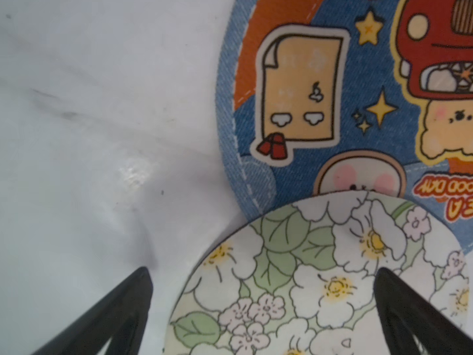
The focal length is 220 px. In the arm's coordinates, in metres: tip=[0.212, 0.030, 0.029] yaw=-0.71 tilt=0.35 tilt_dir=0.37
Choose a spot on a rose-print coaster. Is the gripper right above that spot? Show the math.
Rose-print coaster: at (278, 293)
Where the gripper would land: (264, 265)
Offset right in the picture ≈ 0.007 m
Offset up in the picture ≈ -0.017 m
Picture right, in the arm's axes = (cos(yaw), sin(yaw)) = (cos(-0.71), sin(-0.71)) = (0.758, -0.652)
Picture up, in the arm's axes = (-sin(yaw), cos(yaw)) = (0.652, 0.758)
Move = offset right * picture right + offset up * picture up = 0.007 * (0.758, -0.652) + (-0.017) * (0.652, 0.758) = (-0.006, -0.017) m
Target = tip + move = (0.212, 0.030) + (-0.006, -0.017) = (0.206, 0.013) m
Distance to move = sqrt((-0.006)^2 + (-0.017)^2) = 0.018 m
Lined up (within 0.02 m)? 0.018 < 0.02, so yes
